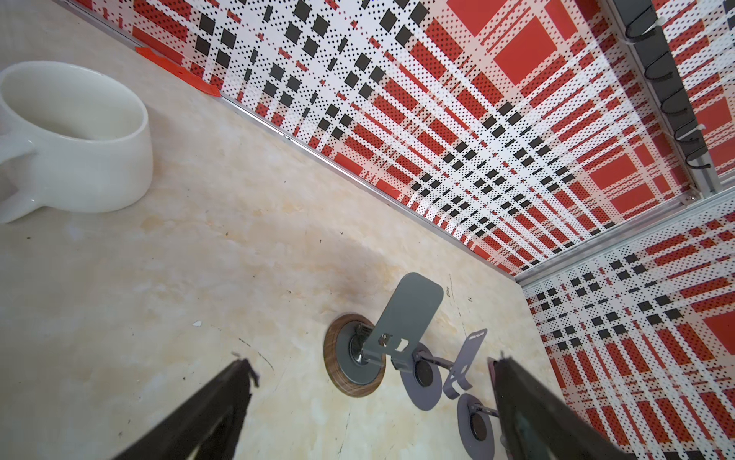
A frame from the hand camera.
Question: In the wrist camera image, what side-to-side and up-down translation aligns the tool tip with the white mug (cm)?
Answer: left by 21.3 cm, then up by 5.7 cm

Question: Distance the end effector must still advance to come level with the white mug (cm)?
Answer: 13.0 cm

